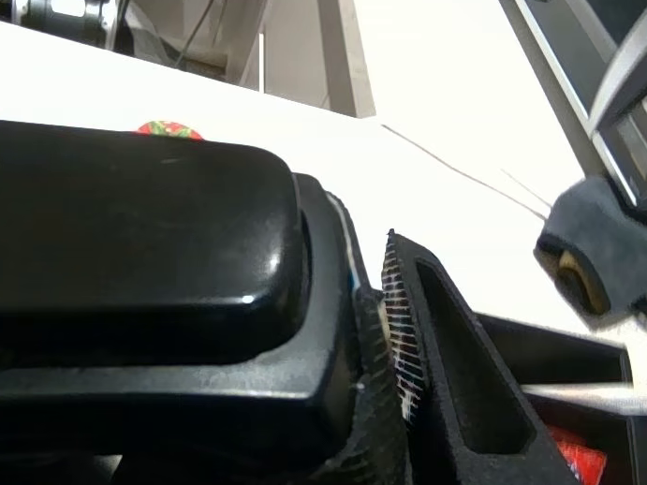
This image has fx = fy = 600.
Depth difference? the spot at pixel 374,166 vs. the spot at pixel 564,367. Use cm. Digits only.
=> 16.5
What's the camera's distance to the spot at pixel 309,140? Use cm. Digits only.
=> 50.8
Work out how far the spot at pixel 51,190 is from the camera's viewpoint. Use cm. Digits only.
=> 6.4
